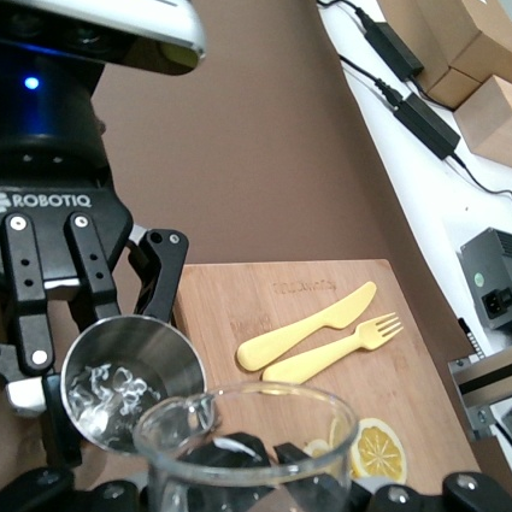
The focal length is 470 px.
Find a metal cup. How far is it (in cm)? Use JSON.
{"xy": [127, 363], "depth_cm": 20.6}
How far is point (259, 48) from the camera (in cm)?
59.5
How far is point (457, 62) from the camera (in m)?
0.746
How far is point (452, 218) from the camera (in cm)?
65.8
